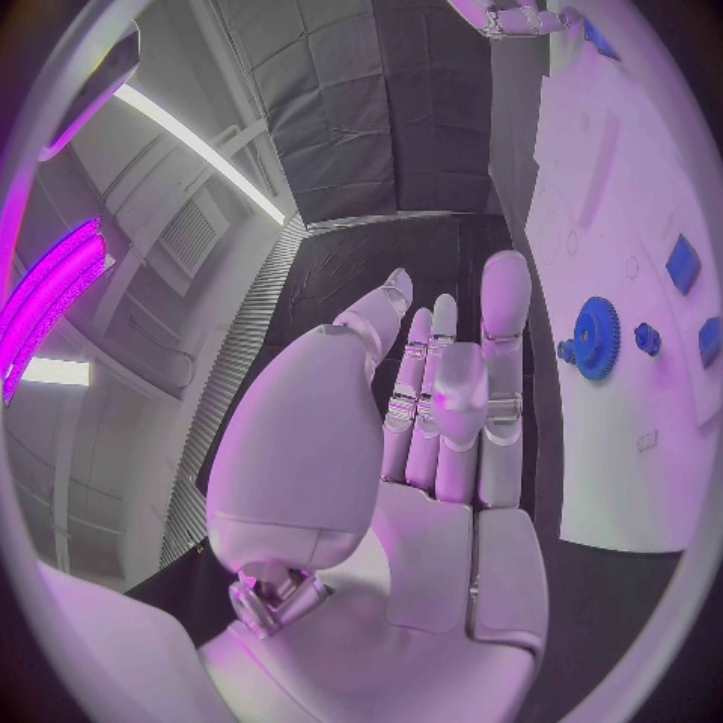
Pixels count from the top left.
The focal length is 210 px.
i need the depth for point (305, 240)
Maybe 141.7 centimeters.
i need the depth for point (500, 240)
Maybe 82.6 centimeters.
i need the depth for point (402, 213)
Maybe 114.8 centimeters.
